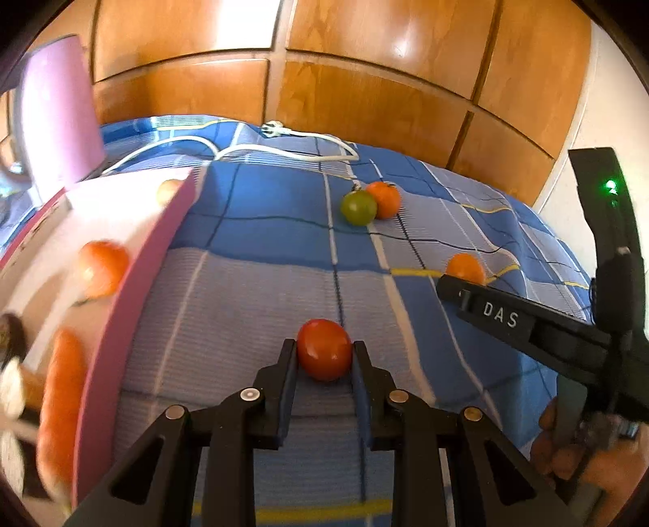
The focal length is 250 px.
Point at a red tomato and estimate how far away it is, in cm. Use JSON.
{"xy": [325, 350], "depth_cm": 11.0}
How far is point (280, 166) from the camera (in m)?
0.261
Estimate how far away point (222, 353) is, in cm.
11.8
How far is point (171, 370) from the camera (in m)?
0.103
